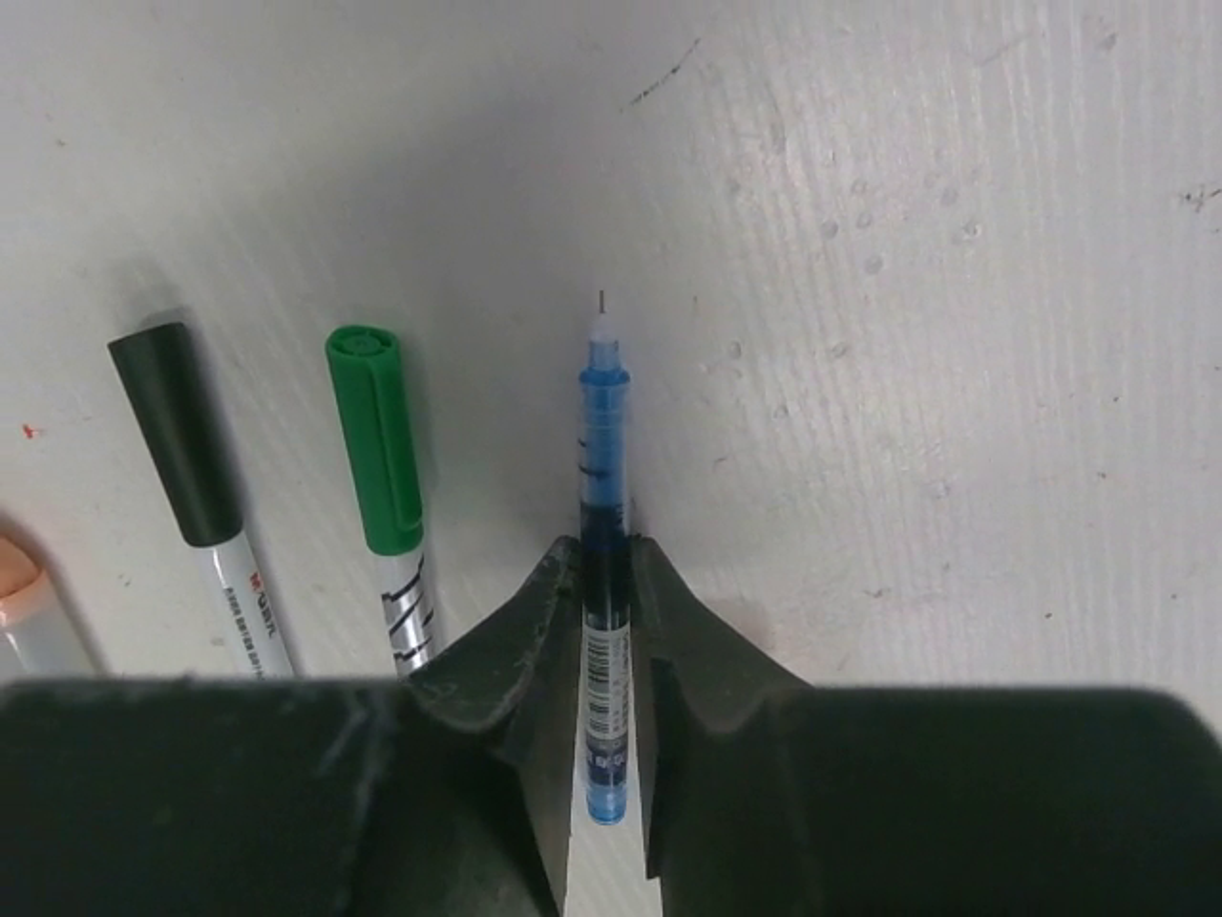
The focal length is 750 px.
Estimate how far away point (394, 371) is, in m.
0.126
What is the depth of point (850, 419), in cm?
13.7
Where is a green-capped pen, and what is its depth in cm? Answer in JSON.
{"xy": [363, 354], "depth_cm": 12.5}
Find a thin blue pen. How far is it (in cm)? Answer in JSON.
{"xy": [604, 381], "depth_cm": 13.0}
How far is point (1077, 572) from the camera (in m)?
0.151
